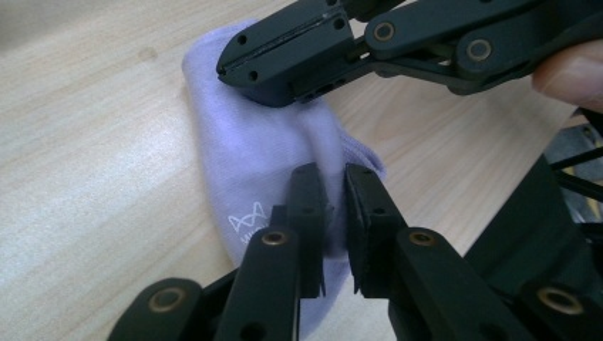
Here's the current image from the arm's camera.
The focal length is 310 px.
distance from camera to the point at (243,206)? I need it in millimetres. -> 89
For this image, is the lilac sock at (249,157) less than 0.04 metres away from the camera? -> Nope.
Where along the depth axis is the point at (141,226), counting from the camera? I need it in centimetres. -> 10.5
